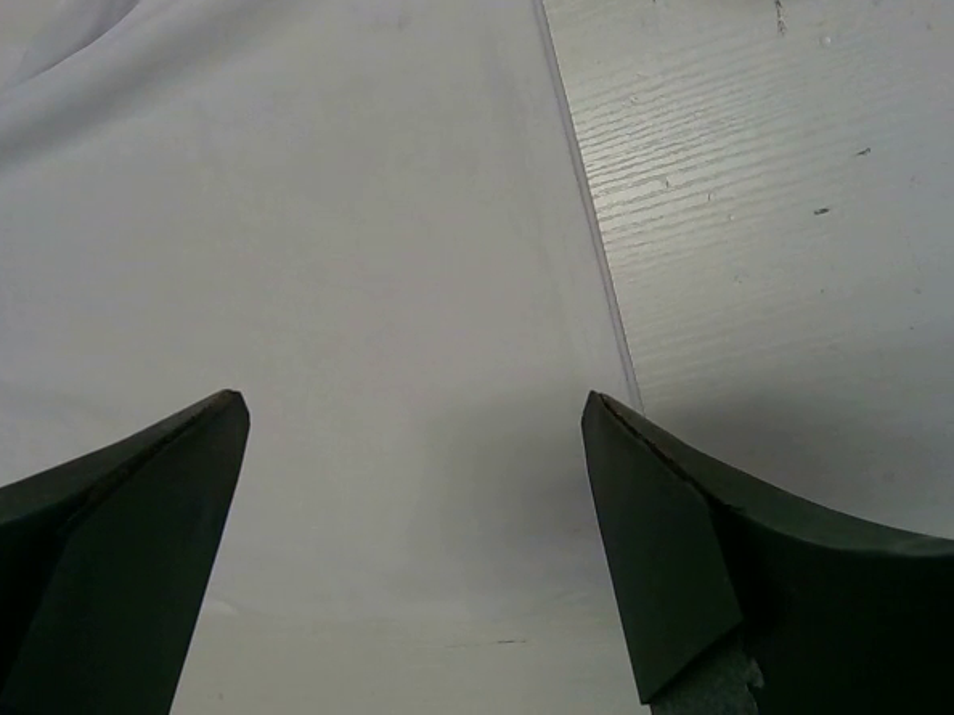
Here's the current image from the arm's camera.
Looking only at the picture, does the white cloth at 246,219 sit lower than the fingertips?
No.

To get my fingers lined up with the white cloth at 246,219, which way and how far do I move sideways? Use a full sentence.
Lining my fingers up with the white cloth at 246,219 takes a sideways move of 87mm to the left.

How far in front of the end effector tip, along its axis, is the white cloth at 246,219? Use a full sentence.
Looking down the gripper's axis, the fingertips are behind the white cloth at 246,219 by 150mm.

